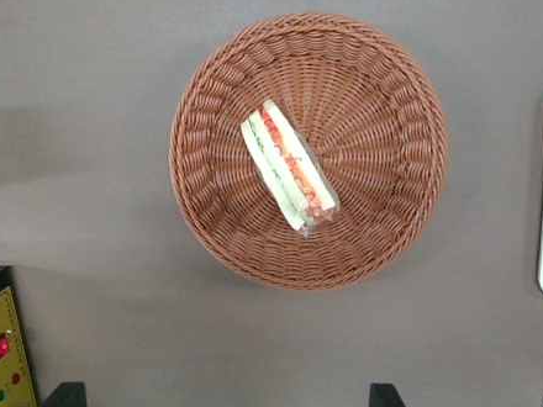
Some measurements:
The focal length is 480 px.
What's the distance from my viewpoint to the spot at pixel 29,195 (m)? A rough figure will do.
About 0.58 metres
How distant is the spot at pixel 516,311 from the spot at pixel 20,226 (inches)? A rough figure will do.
About 25 inches
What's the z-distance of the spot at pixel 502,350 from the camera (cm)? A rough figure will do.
About 61 centimetres
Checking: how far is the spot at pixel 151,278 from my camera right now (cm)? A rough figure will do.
About 60 centimetres
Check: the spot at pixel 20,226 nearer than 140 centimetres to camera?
Yes
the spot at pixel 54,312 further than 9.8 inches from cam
Yes
